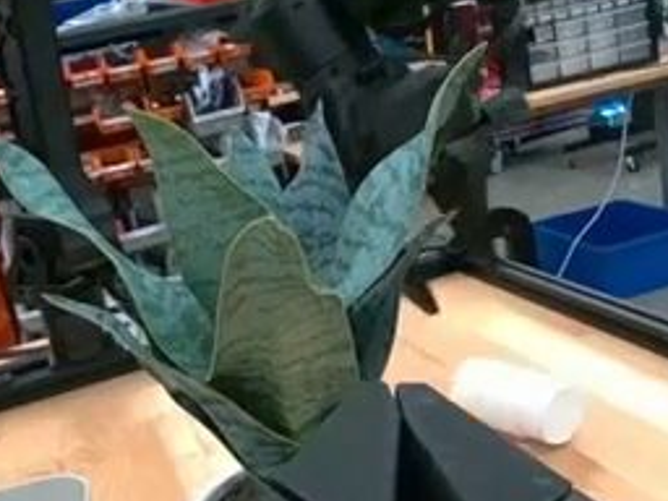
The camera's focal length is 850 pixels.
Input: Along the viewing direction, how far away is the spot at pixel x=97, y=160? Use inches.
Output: About 88.2 inches.
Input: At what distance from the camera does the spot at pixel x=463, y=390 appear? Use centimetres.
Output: About 54.5 centimetres.
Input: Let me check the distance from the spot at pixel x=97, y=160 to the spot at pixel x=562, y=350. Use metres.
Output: About 1.841 metres.
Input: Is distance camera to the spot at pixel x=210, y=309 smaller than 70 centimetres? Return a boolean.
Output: True
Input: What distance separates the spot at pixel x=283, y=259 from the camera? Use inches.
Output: About 9.0 inches.
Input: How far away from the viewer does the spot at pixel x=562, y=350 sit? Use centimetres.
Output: About 60.9 centimetres.
